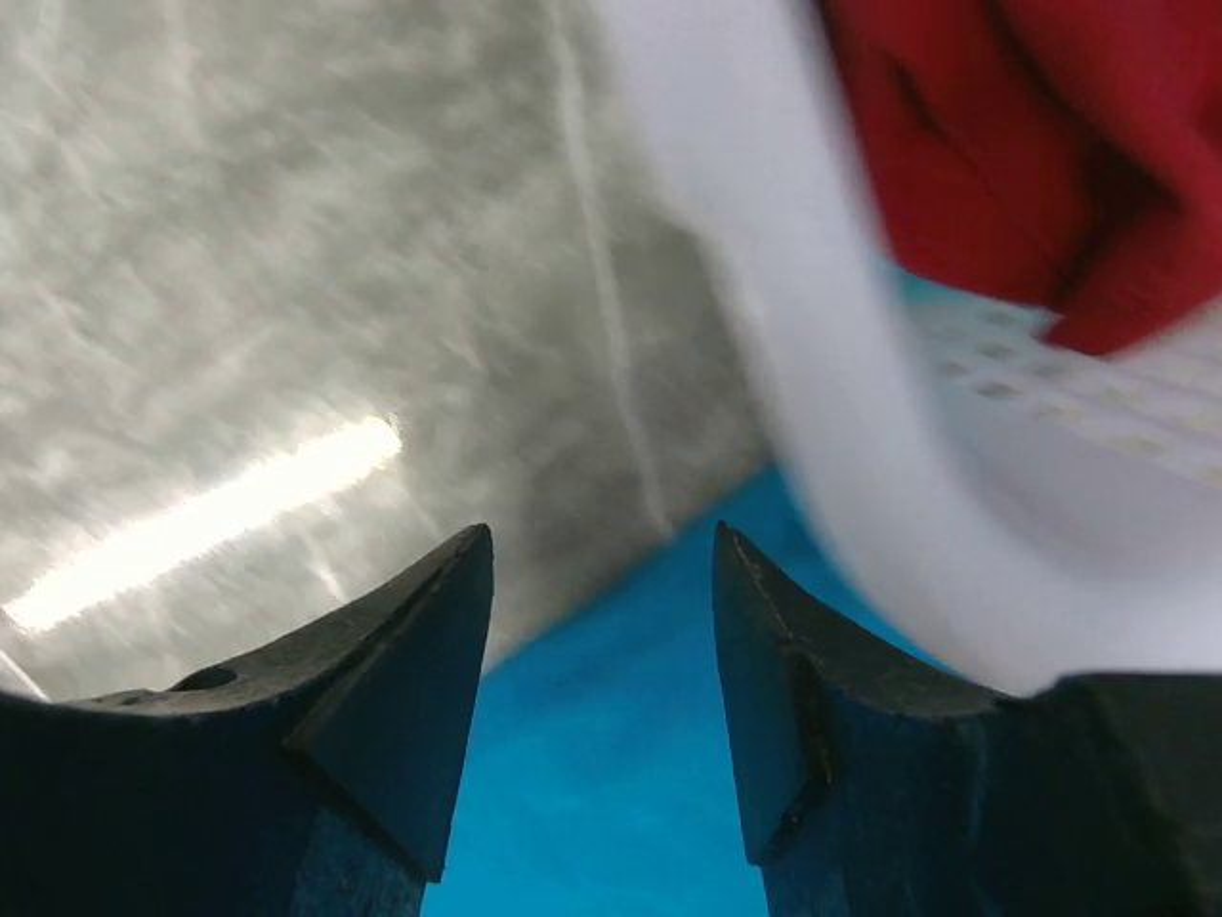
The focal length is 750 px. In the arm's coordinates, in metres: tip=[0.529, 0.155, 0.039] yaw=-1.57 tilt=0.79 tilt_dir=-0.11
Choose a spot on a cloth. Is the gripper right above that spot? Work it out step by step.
Cloth: at (1041, 134)
Spot straight below the gripper: (592, 526)
Error right in the picture: about 0.068 m
Error up in the picture: about 0.071 m
Picture right, in the arm's axes = (cos(yaw), sin(yaw)) = (cos(-1.57), sin(-1.57)) = (0.001, -1.000)
Picture up, in the arm's axes = (-sin(yaw), cos(yaw)) = (1.000, 0.001)
Move = error right * picture right + error up * picture up = 0.068 * (0.001, -1.000) + 0.071 * (1.000, 0.001) = (0.071, -0.068) m
Target = tip + move = (0.529, 0.155) + (0.071, -0.068) = (0.600, 0.087) m
Distance to move = sqrt(0.071^2 + (-0.068)^2) = 0.098 m
Lined up (within 0.02 m)? 0.098 >= 0.02, so no
